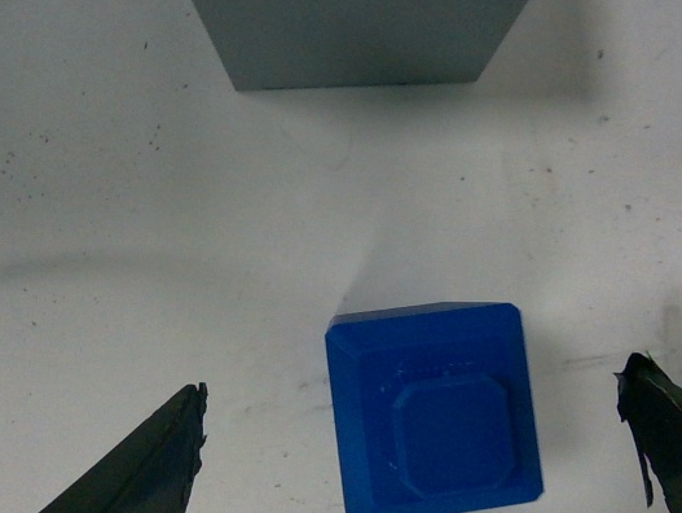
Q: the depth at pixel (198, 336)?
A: 18.3 cm
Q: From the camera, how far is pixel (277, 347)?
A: 18.4 cm
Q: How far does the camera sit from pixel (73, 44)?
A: 18.8 cm
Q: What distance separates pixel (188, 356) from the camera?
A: 18.2 cm
